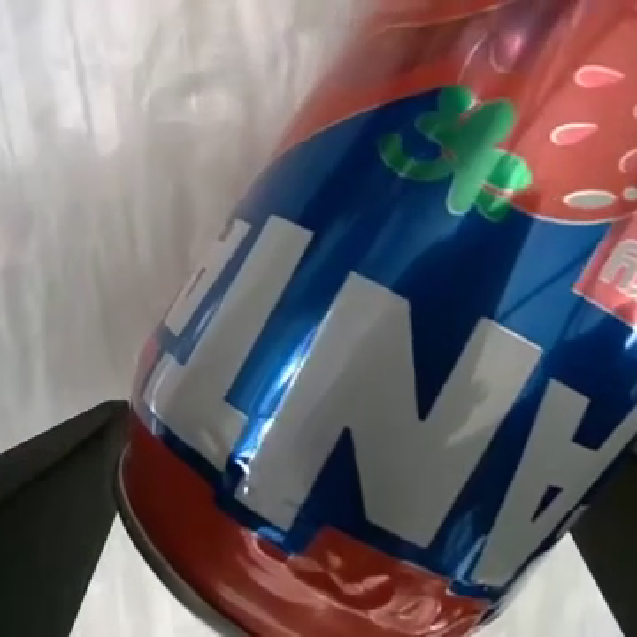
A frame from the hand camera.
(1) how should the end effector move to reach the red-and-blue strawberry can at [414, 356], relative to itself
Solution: Right by 0.2in, up by 1.2in, back by 1.5in
